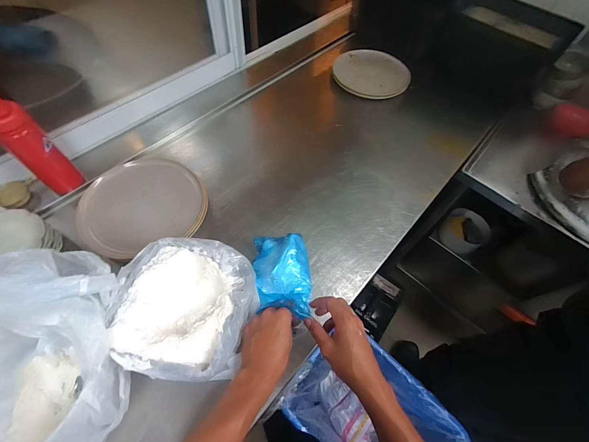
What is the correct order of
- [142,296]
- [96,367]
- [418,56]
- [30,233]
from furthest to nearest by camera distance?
[418,56], [30,233], [142,296], [96,367]

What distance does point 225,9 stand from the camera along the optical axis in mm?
785

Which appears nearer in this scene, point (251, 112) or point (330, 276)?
point (330, 276)

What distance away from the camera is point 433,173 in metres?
0.776

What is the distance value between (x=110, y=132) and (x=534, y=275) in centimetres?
137.3

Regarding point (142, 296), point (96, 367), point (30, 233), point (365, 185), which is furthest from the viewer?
point (365, 185)

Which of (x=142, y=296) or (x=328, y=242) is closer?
(x=142, y=296)

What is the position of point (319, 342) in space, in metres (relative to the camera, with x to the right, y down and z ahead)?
(0.039, 0.187, 0.432)

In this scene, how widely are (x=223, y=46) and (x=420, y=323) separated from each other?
1388 mm

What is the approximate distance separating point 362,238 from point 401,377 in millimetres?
440

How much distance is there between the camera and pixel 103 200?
2.054 feet

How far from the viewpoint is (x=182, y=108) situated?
0.865 metres

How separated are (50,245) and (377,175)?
763 mm

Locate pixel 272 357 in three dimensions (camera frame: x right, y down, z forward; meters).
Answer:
(-0.033, 0.198, 0.411)

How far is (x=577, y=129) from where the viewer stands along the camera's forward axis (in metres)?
0.965

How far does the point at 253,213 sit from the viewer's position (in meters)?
0.690

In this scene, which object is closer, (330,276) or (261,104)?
(330,276)

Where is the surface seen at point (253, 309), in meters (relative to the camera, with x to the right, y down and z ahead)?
(-0.075, 0.160, 0.512)

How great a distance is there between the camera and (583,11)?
796 millimetres

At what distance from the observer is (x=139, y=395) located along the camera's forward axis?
47.5 centimetres

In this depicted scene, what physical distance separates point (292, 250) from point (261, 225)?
121 millimetres

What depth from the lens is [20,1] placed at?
1.135m

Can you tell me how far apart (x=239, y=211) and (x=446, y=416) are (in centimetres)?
76.0
